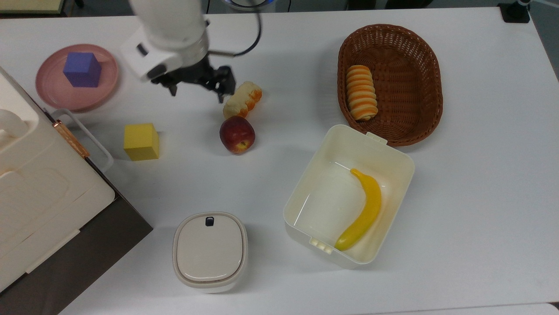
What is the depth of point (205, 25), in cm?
53.7
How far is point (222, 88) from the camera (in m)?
0.702
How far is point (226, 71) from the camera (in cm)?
65.4
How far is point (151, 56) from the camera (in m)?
0.540
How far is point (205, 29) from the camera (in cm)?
54.3
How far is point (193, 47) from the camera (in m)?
0.547
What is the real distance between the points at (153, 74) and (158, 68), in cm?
1.1
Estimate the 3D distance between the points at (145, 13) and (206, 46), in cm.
10.7
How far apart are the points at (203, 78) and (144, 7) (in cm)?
20.3
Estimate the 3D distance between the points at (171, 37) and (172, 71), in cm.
10.4
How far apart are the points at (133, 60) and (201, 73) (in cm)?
11.2
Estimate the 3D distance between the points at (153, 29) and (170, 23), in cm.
4.1
